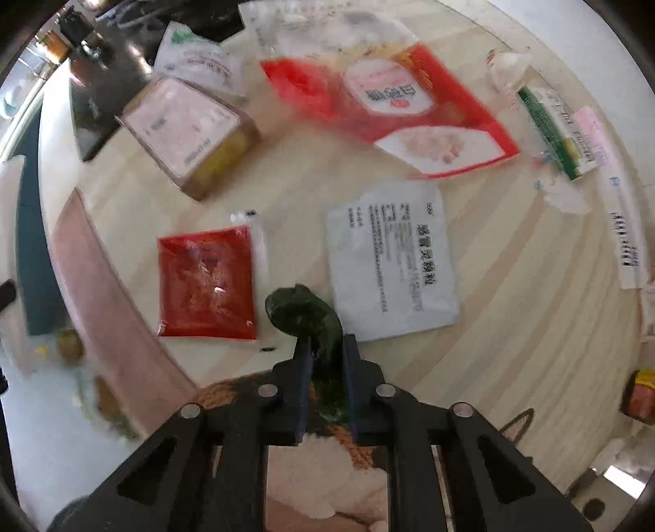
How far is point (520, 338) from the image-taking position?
127mm

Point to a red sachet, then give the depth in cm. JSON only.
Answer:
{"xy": [207, 282], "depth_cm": 11.9}

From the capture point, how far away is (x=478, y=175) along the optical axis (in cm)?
13.4

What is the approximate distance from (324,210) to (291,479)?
15.8 centimetres

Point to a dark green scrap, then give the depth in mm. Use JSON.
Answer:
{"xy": [301, 311], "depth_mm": 107}

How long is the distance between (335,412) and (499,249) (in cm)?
13.1

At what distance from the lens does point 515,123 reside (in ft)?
0.452

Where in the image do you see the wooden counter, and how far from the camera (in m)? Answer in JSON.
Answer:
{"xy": [512, 327], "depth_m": 0.127}

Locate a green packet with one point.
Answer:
(553, 131)

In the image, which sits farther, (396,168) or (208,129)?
(396,168)

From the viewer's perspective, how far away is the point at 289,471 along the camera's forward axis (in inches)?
4.65

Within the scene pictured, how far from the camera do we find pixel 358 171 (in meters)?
0.132

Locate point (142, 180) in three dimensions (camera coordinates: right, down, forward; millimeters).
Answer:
(-122, -65, 126)

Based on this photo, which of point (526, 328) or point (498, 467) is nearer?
point (498, 467)

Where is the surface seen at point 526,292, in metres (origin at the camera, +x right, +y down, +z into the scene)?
(0.128, 0.008, 0.129)

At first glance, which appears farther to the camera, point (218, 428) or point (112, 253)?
point (112, 253)

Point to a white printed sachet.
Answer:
(393,262)

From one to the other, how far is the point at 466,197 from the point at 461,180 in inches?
0.44

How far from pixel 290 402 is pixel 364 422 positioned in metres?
0.024

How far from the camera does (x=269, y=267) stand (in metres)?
0.128

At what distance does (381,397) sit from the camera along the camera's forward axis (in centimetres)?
7.3

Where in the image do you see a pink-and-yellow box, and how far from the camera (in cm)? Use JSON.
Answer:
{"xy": [188, 135], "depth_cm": 10.7}

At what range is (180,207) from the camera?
0.127 metres
